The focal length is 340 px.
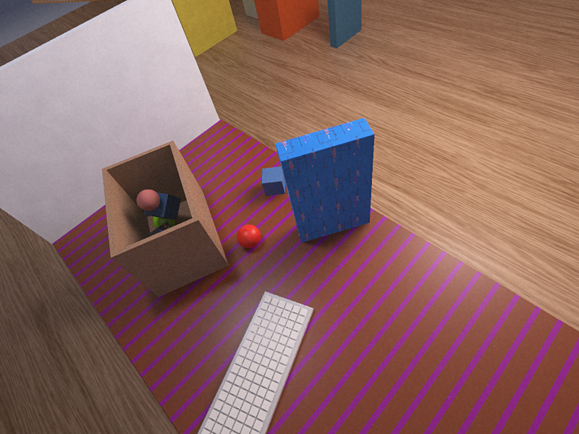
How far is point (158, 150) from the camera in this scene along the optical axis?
36.09 inches

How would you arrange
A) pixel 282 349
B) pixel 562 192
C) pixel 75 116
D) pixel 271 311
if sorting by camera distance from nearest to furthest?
pixel 282 349, pixel 271 311, pixel 75 116, pixel 562 192

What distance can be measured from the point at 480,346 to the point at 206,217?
2.321ft

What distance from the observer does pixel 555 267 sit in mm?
1427

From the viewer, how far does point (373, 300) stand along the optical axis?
2.650 feet

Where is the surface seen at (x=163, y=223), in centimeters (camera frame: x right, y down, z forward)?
(-35.0, 1.9, 94.5)

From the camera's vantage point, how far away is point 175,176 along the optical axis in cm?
100.2

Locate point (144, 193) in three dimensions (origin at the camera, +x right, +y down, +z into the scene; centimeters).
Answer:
(-36.8, -6.0, 86.5)

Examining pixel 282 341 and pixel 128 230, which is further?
pixel 128 230

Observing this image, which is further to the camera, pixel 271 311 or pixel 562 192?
pixel 562 192

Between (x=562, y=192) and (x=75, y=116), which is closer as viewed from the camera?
(x=75, y=116)

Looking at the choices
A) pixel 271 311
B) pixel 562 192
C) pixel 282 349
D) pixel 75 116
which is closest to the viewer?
pixel 282 349

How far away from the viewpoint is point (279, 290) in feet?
2.826

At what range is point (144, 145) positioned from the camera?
1175 mm

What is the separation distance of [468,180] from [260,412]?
1.551 meters

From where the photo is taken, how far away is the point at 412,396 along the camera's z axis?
0.683 metres

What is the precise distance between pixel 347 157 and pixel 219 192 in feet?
1.683

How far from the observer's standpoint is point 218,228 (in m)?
1.006

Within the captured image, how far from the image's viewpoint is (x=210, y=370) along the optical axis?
77.5 cm

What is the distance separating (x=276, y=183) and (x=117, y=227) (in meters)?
0.433

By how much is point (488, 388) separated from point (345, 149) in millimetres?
551

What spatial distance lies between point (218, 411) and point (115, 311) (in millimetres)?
399

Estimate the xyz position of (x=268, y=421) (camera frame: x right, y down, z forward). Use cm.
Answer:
(-4.2, 41.3, 68.8)
